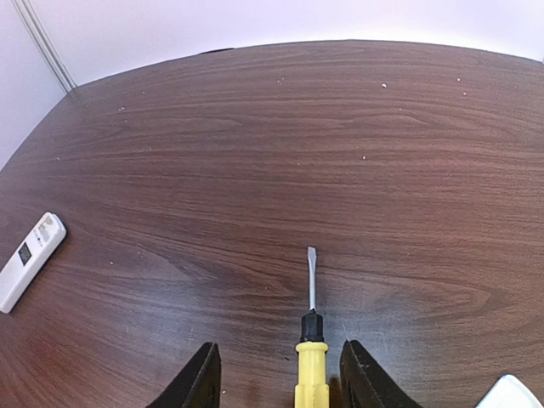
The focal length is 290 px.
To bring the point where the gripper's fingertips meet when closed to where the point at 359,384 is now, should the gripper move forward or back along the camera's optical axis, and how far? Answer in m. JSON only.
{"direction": "back", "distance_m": 0.023}

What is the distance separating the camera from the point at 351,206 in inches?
8.89

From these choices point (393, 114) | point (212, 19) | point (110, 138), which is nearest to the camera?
point (393, 114)

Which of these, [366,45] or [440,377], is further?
[366,45]

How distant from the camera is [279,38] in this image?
0.477m

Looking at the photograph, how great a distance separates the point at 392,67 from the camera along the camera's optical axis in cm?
35.2

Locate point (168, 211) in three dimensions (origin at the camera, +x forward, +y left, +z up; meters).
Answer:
(0.259, 0.101, -0.008)

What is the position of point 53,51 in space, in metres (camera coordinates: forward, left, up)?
(0.560, 0.619, 0.421)

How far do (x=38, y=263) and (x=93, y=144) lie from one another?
0.684 ft

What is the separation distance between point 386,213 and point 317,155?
88 millimetres

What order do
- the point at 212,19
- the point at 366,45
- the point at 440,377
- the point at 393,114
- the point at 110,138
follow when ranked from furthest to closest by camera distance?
1. the point at 212,19
2. the point at 366,45
3. the point at 110,138
4. the point at 393,114
5. the point at 440,377

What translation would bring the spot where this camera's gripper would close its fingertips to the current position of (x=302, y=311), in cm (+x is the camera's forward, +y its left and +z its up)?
(9.0, -1.6, -1.8)

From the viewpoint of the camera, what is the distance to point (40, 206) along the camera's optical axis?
0.316m

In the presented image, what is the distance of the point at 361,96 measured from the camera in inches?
12.48

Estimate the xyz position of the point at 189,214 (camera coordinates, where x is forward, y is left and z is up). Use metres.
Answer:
(0.251, 0.078, -0.011)

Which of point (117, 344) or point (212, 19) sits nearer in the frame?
point (117, 344)

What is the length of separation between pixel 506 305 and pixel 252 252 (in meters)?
0.196

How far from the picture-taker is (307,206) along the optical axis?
9.20 inches

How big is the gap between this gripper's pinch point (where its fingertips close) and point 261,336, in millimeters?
91

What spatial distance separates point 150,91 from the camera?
0.442 m

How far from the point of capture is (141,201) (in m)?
0.276

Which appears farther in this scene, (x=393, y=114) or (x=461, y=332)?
(x=393, y=114)

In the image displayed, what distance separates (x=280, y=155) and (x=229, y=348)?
0.178 meters

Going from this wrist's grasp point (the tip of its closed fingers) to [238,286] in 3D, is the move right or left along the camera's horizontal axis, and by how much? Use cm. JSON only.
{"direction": "left", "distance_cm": 2.9}

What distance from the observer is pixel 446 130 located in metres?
0.260

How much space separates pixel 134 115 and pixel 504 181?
0.486 meters

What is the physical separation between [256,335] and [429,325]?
0.115m
